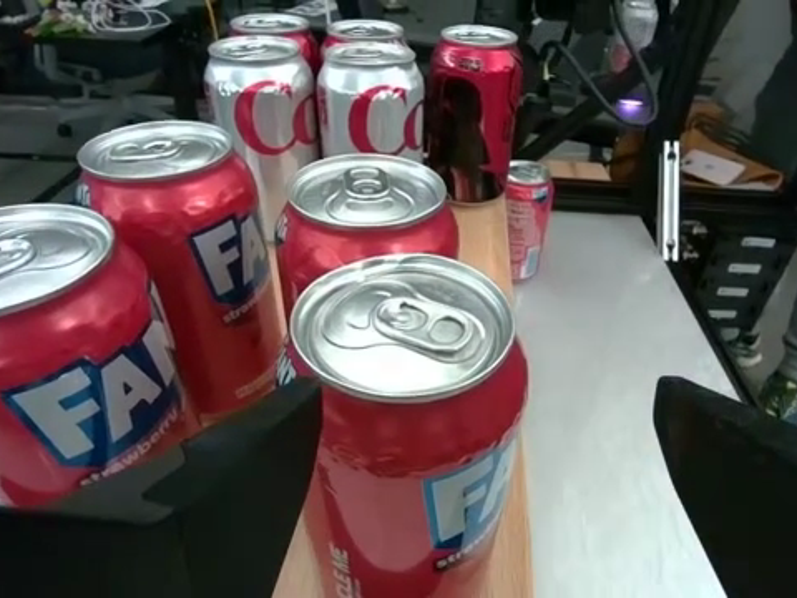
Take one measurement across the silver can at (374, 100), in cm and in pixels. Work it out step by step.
True size ≈ 6.2 cm
Edges: (317, 99), (421, 102)
Apparent size = √((421 - 317)² + (102 - 99)²) = 104 px
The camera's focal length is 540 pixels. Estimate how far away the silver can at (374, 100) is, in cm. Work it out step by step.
Depth = focal length · true size / apparent size = 540 · 6.2 / 104 = 32.2 cm
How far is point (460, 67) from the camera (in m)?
0.362
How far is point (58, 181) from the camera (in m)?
2.683
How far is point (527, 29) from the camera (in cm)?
53.5
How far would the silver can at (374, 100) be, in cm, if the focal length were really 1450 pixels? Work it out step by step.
Depth = focal length · true size / apparent size = 1450 · 6.2 / 104 = 86.4 cm
